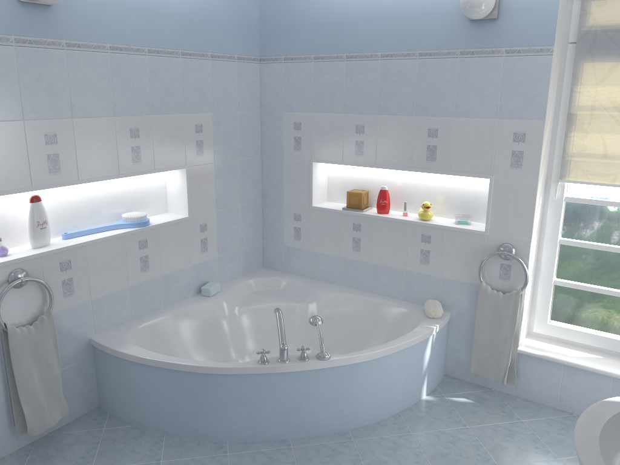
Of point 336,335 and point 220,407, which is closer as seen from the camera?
point 220,407

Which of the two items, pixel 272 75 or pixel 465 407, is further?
pixel 272 75

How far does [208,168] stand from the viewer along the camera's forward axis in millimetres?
3618

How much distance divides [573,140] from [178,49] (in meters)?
2.36

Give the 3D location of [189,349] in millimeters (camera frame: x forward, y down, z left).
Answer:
(3462, 755, 775)

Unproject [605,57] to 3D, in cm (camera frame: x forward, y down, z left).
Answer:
(282, -92, -155)

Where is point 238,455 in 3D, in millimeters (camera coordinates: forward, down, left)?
(2760, 1144, 369)

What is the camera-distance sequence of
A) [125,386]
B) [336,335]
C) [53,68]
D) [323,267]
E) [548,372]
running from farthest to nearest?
[323,267], [336,335], [548,372], [125,386], [53,68]

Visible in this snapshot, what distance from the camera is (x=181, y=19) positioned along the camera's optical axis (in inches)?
128

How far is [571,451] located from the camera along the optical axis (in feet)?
9.20

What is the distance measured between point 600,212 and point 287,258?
2133mm

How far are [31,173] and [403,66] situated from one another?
7.11ft

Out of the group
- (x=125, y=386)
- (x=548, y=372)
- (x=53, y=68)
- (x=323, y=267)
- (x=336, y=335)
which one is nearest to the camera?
(x=53, y=68)

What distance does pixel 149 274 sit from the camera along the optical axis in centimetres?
334

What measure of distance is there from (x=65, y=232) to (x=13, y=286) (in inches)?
18.6

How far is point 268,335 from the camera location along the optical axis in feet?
12.3

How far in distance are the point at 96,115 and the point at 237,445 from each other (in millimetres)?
1905

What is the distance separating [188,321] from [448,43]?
2339mm

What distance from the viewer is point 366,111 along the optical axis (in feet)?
11.4

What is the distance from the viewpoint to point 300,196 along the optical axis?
3.93 m

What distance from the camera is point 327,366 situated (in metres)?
2.81

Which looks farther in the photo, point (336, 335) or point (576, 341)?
point (336, 335)

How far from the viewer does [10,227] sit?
2.77m
